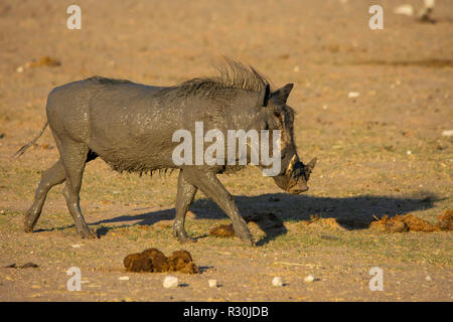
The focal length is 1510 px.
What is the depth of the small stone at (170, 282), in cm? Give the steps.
Edge pixels: (162, 282), (178, 282)
True size ≈ 12.2 cm
Size in the image = 178 − 162 = 16 px
Distance = focal length × true size / size in the image = 1510 × 12.2 / 16 = 1151.4 cm
